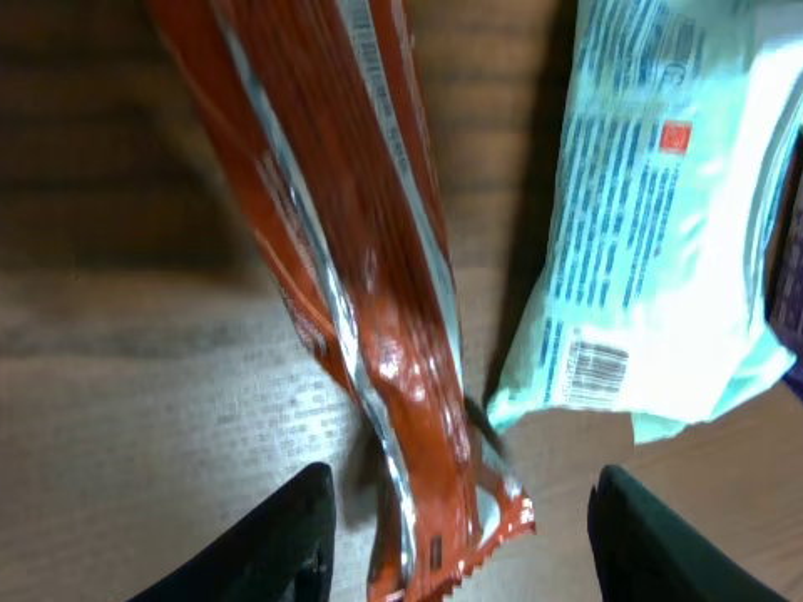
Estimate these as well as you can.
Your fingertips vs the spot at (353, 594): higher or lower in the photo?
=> Higher
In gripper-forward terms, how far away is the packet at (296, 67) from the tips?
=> 1.6 cm
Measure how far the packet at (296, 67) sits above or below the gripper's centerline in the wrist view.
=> Up 6.8 cm
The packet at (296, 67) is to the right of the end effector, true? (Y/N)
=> N
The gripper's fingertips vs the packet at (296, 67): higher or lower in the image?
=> Lower
